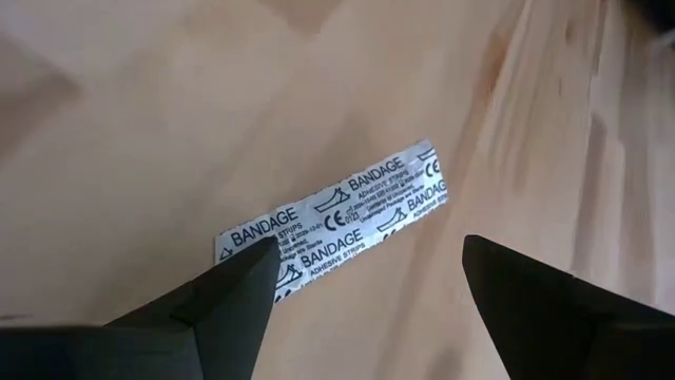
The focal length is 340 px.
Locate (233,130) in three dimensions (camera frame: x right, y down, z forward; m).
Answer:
(-0.034, -0.018, 0.104)

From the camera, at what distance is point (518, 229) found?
0.536ft

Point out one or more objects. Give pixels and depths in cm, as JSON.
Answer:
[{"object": "flat bandage sachet", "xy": [336, 214], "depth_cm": 11.5}]

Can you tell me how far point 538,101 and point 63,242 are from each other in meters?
0.22

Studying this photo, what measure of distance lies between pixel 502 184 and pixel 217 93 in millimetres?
133

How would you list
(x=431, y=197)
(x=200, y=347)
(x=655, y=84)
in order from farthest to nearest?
(x=655, y=84)
(x=431, y=197)
(x=200, y=347)

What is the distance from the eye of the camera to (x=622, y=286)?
20.3 centimetres

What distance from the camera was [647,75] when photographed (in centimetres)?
30.3

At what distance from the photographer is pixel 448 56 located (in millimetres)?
164

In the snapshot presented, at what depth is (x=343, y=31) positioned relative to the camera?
134 millimetres

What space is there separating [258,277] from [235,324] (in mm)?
15

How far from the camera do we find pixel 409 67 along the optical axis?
0.15m

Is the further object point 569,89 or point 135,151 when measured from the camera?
point 569,89

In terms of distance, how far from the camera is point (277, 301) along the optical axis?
0.10m

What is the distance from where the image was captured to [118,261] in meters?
0.08

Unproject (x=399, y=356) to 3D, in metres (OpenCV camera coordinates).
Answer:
(0.019, 0.057, 0.116)

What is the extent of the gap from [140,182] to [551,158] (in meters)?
0.20

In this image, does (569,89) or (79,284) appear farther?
(569,89)
